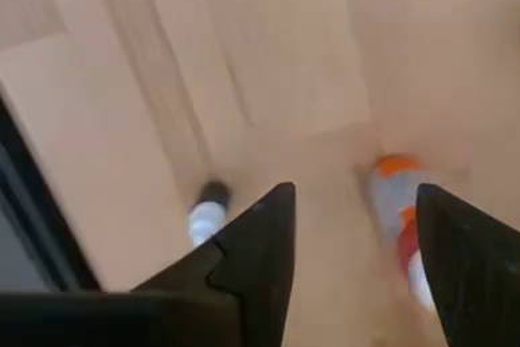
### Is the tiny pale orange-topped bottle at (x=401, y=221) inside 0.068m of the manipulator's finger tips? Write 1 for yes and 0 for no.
0

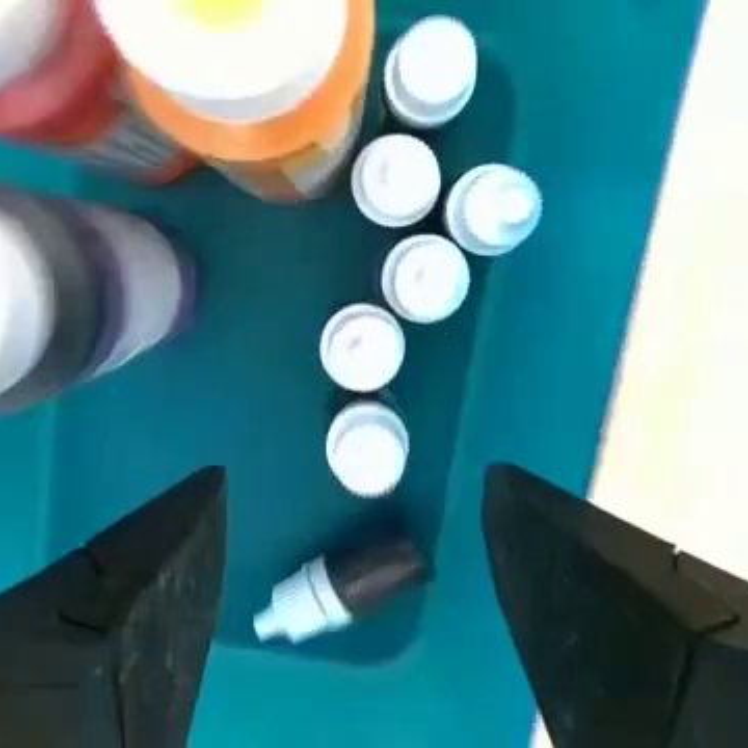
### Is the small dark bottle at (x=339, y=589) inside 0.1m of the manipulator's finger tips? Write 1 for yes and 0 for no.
1

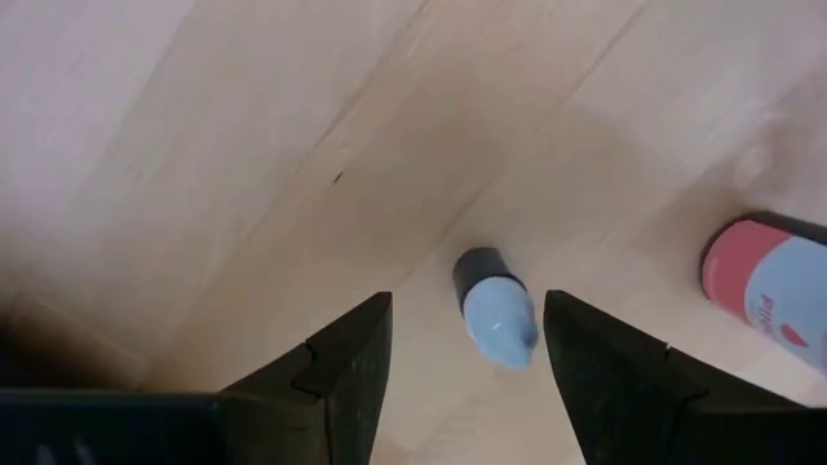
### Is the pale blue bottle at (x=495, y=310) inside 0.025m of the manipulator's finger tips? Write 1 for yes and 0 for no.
1

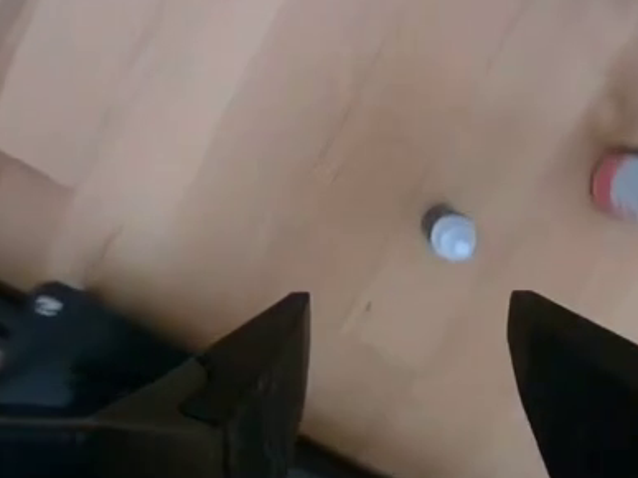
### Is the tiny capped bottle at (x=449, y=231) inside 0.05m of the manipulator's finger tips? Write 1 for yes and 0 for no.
0

